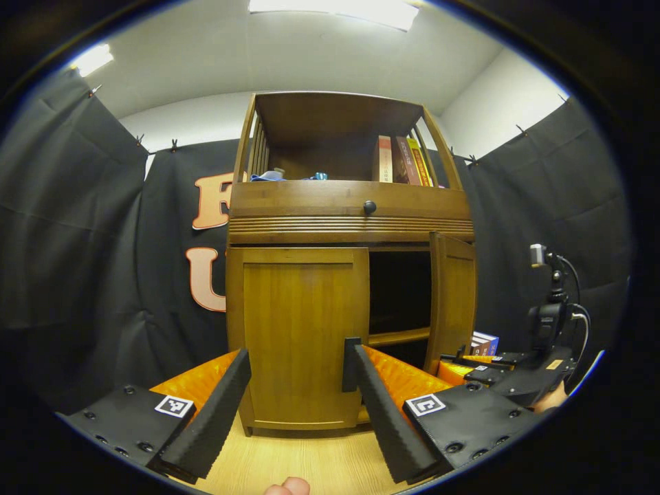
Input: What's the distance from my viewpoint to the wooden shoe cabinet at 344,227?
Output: Its depth is about 43.6 centimeters.
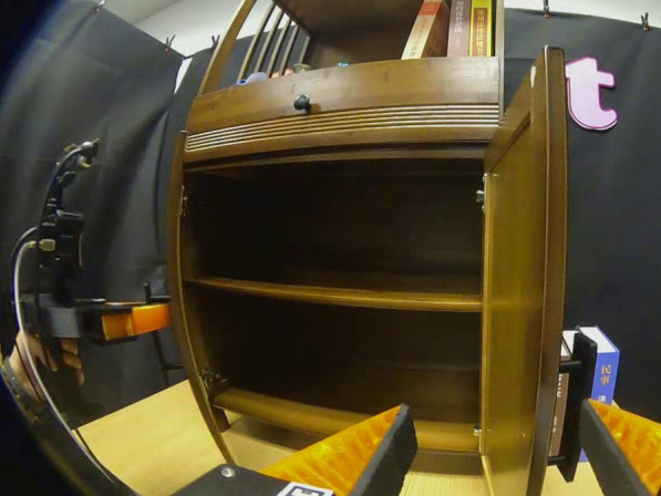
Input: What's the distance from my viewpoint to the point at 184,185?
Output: Its depth is about 63.1 centimeters.
